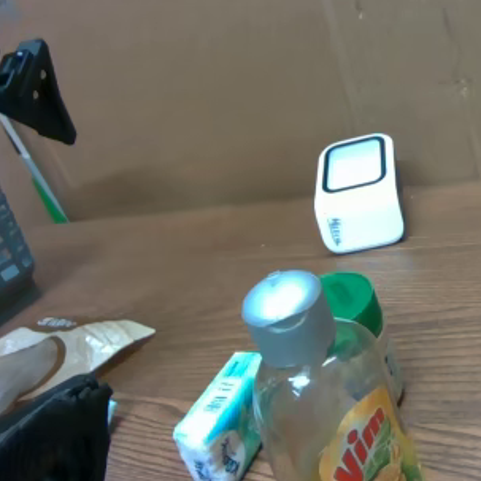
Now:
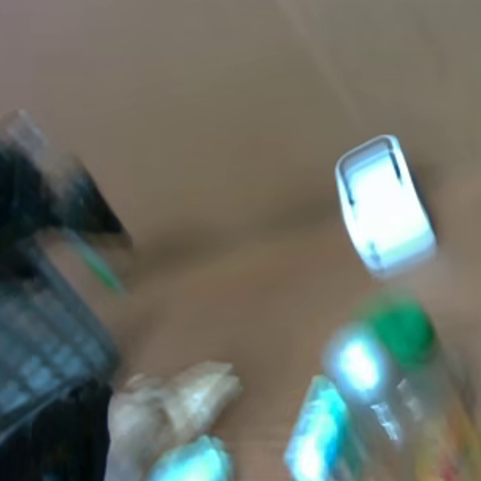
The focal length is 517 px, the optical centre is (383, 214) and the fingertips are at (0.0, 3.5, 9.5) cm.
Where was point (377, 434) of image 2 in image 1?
[283, 397]
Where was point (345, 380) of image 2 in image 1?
[259, 311]
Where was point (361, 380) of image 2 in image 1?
[278, 310]
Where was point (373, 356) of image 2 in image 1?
[301, 288]
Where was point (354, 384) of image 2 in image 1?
[268, 315]
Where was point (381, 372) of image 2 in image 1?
[305, 307]
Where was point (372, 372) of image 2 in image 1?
[295, 303]
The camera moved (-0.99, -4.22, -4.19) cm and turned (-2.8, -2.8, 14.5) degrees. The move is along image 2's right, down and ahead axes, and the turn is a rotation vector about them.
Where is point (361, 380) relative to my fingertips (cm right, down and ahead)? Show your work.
Same point in image 1: (278, 310)
Lens distortion: small
With the camera's turn undone = (278, 310) rotated by (2.8, 2.8, -14.5) degrees = (328, 303)
Parallax in y = 303 - 380 = -77 px
Pixels from centre = 303 - 214 = 89 px
Depth = (focal length * move down - pixels from centre * move ahead) / parallax = (517 * (-4.22) - 89 * (-4.19)) / (-77) = (-2181.74 - (-372.91)) / (-77) = -1808.83 / (-77) = 23.5 cm
Right of the camera = (x - centre x) * depth / focal length = (361 - 383) * 23.5 / 517 = -1.0 cm
Down from the camera = (y - centre y) * depth / focal length = (380 - 214) * 23.5 / 517 = 7.5 cm
Offset = (right, down, depth) - fingertips = (-1.0, 7.5, 23.5) - (0.0, 3.5, 9.5) = (-1.0, 4.0, 14.0) cm
Would closing now pinch that exact spot? no
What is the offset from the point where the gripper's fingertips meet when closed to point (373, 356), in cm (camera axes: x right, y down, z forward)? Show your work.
Same point in image 1: (301, 288)
Lens distortion: small
With the camera's turn undone = (301, 288) rotated by (2.8, 2.8, -14.5) degrees = (345, 277)
Parallax in y = 277 - 356 = -79 px
Pixels from centre = 277 - 214 = 63 px
Depth = (focal length * move down - pixels from centre * move ahead) / parallax = (517 * (-4.22) - 63 * (-4.19)) / (-79) = (-2181.74 - (-263.97)) / (-79) = -1917.77 / (-79) = 24.3 cm
Right of the camera = (x - centre x) * depth / focal length = (373 - 383) * 24.3 / 517 = -0.5 cm
Down from the camera = (y - centre y) * depth / focal length = (356 - 214) * 24.3 / 517 = 6.7 cm
Offset = (right, down, depth) - fingertips = (-0.5, 6.7, 24.3) - (0.0, 3.5, 9.5) = (-0.5, 3.2, 14.8) cm
Would closing now pinch that exact spot? no
